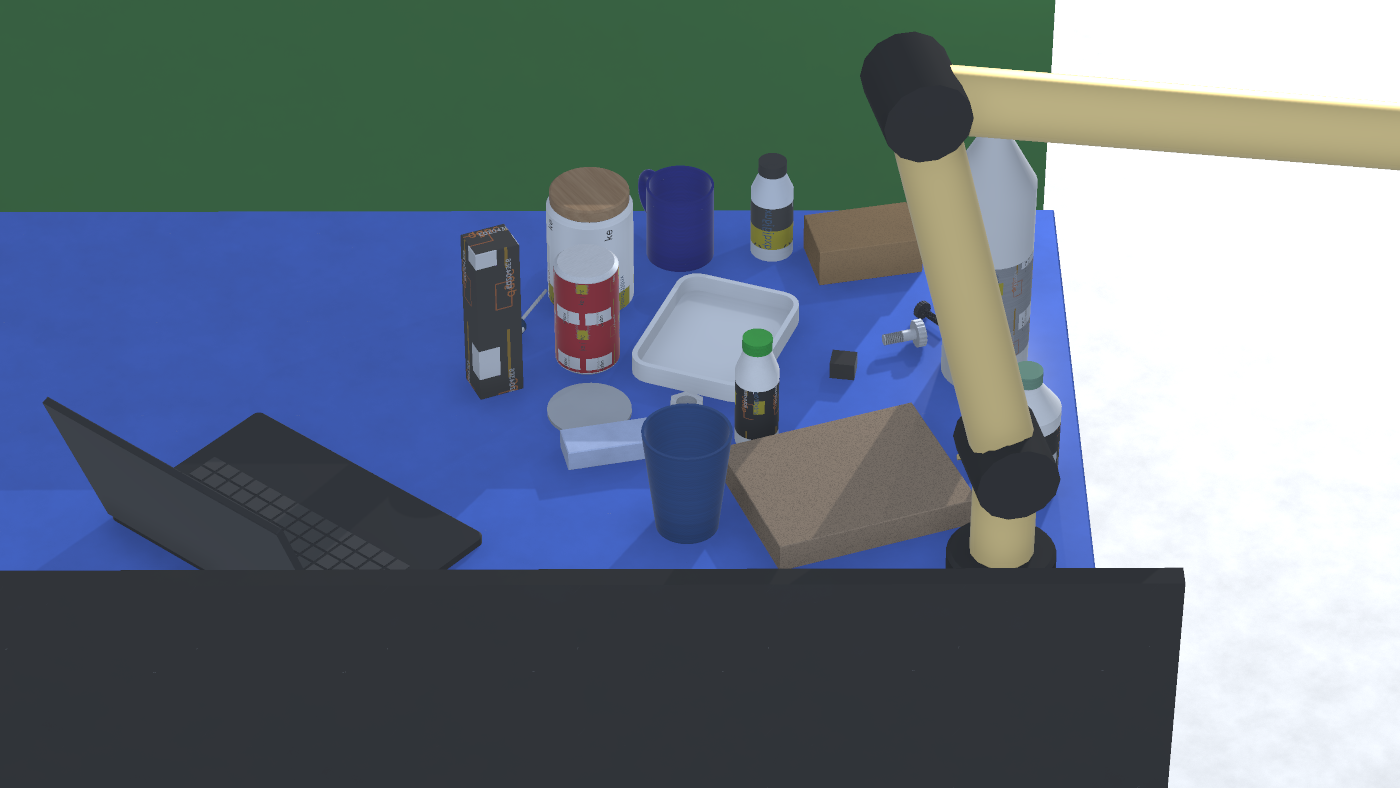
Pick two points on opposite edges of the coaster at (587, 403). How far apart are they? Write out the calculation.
Physical size ≈ 8.3 cm
Edge pixels: (547, 410), (628, 398)
Size in the image = √((628 − 547)² + (410 − 398)²) = 82 px
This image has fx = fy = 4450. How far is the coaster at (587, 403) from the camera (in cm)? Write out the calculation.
Distance = focal length × physical size / size in the image = 4450 × 8.3 / 82 = 450.4 cm
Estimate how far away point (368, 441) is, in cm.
444.0
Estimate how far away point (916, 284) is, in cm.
465.0
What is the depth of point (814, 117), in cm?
494.8
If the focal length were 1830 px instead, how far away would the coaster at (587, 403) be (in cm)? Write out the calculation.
Distance = focal length × physical size / size in the image = 1830 × 8.3 / 82 = 185.2 cm
